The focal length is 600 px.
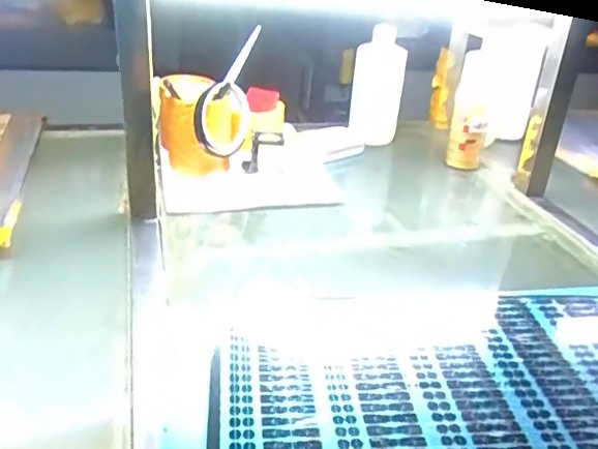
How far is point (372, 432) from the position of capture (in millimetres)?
409

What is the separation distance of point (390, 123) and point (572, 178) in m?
0.280

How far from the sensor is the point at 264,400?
426 mm

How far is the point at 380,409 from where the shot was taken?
0.428 meters

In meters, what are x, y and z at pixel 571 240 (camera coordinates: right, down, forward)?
(0.315, 0.019, 0.688)

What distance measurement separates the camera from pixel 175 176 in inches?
30.84

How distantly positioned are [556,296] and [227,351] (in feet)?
1.069

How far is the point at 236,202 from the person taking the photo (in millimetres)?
799

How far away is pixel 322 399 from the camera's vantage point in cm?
43.2

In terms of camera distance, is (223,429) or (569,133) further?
(569,133)

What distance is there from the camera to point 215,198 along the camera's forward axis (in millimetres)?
798

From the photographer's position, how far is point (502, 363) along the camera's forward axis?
1.582ft

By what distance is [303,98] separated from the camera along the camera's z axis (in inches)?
73.22

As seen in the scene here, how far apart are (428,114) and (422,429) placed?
2.219ft

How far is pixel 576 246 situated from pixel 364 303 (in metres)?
0.251

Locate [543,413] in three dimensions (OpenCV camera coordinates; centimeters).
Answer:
(17.8, 13.8, 43.4)

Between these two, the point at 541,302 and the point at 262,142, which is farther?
the point at 262,142

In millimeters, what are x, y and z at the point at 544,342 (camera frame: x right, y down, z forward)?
(211, 102, 511)

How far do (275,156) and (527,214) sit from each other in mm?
326

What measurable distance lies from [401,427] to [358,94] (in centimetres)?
53.3

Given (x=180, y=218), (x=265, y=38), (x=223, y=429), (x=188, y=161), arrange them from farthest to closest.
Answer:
(x=265, y=38) → (x=188, y=161) → (x=180, y=218) → (x=223, y=429)

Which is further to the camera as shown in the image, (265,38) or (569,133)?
(265,38)

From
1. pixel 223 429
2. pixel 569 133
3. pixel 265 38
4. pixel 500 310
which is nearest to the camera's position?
pixel 223 429
